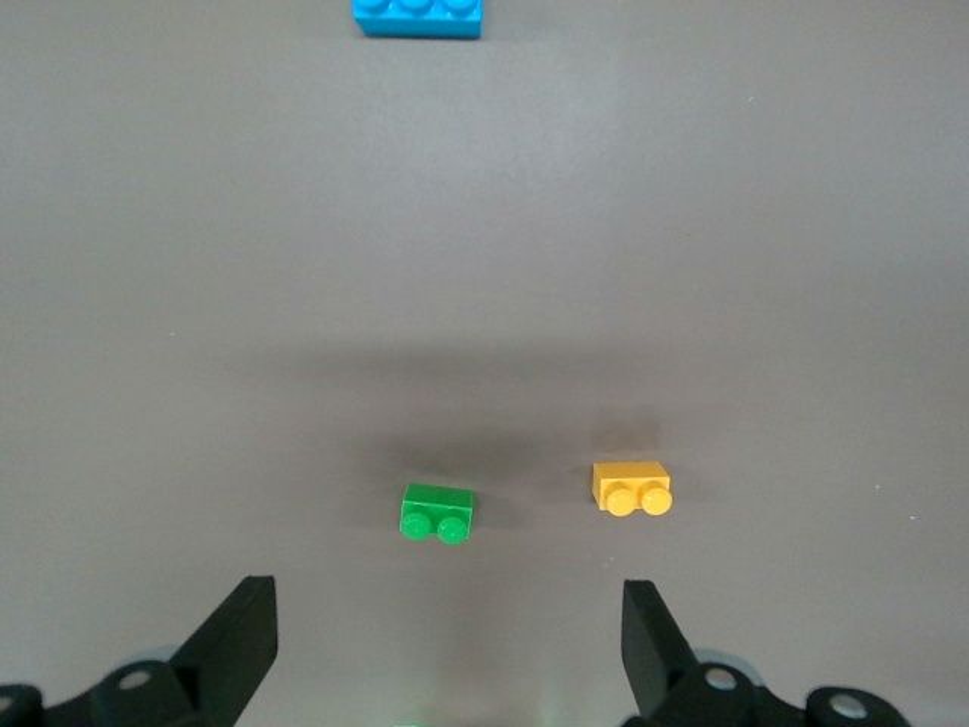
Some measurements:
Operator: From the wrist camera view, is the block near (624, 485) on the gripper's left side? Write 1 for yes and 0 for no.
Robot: 0
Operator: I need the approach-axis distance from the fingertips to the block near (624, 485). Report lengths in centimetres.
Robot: 35 centimetres
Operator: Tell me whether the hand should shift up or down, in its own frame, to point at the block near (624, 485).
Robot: down
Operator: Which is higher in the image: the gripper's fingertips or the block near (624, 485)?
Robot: the block near (624, 485)
